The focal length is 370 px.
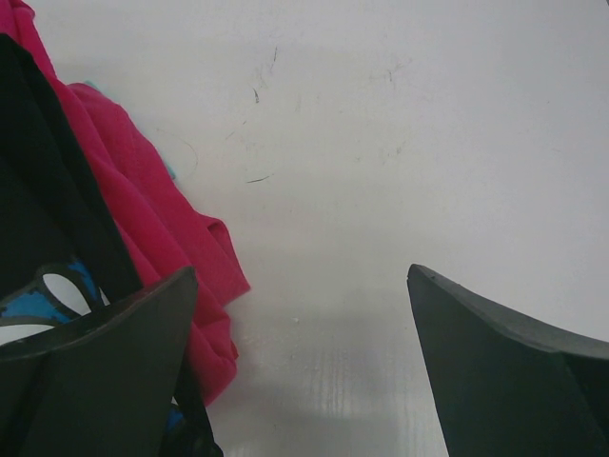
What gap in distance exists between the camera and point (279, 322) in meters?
0.195

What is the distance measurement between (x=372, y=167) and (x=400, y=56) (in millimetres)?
106

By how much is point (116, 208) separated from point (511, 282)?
0.683ft

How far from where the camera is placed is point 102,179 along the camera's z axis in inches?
5.99

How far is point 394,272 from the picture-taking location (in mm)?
209

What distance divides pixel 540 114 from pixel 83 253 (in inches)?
11.70

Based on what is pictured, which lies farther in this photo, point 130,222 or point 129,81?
point 129,81

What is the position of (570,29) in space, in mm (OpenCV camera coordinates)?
(221, -170, 307)

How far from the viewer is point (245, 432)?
6.85 inches

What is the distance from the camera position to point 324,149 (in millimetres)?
241

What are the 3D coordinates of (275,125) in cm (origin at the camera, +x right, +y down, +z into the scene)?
(-2.0, -7.2, 24.7)

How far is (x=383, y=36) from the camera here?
289 millimetres

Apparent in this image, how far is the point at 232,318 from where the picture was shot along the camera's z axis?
0.194 m

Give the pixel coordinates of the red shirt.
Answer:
(157, 214)

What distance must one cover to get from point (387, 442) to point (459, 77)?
0.250m

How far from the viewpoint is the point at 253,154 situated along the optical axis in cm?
23.6

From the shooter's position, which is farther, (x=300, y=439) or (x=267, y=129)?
(x=267, y=129)

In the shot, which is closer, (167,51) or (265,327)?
(265,327)
